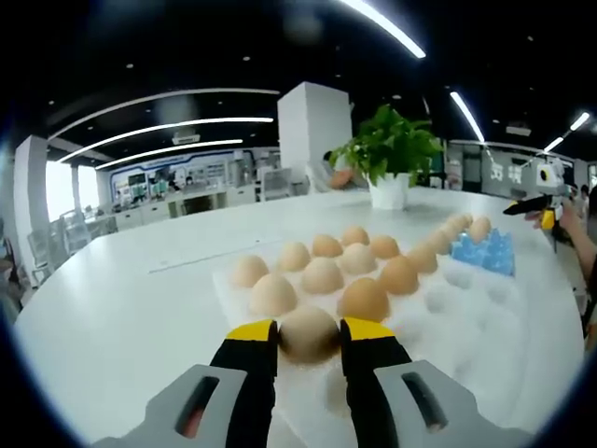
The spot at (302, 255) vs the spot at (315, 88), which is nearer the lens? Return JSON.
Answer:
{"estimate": "spot at (302, 255)"}
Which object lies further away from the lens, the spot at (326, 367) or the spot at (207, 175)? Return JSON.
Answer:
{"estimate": "spot at (207, 175)"}
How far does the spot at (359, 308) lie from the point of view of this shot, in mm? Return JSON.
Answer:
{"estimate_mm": 129}
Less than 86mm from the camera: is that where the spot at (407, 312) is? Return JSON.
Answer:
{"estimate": false}
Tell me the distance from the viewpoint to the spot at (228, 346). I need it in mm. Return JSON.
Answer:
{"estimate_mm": 72}
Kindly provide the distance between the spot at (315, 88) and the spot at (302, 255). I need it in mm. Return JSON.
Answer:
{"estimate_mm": 3711}
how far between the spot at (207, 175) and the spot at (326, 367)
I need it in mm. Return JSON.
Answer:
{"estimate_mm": 6296}
